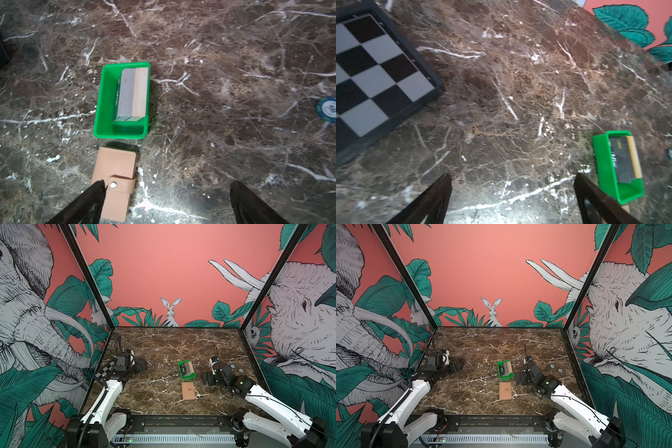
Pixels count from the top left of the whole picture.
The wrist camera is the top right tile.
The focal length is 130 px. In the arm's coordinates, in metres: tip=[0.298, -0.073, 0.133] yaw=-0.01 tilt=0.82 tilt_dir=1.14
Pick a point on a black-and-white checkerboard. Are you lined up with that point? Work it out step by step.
Black-and-white checkerboard: at (374, 77)
Going straight down, the gripper lands at: (480, 161)
Gap right in the image ≈ -0.130 m
Gap up in the image ≈ 0.093 m
Image right, in the arm's axes = (cos(yaw), sin(yaw)) = (cos(-0.01), sin(-0.01)) = (1.000, -0.010)
Image up, in the arm's axes = (-sin(yaw), cos(yaw)) = (0.010, 1.000)
Move = gap right * image right + gap up * image up = -0.130 * (1.000, -0.010) + 0.093 * (0.010, 1.000) = (-0.129, 0.094) m
Goal = tip + move = (0.298, -0.073) + (-0.129, 0.094) = (0.169, 0.021) m
Length of the move = sqrt((-0.129)^2 + 0.094^2) = 0.160 m
Lined up (within 0.02 m)? 0.160 >= 0.02, so no
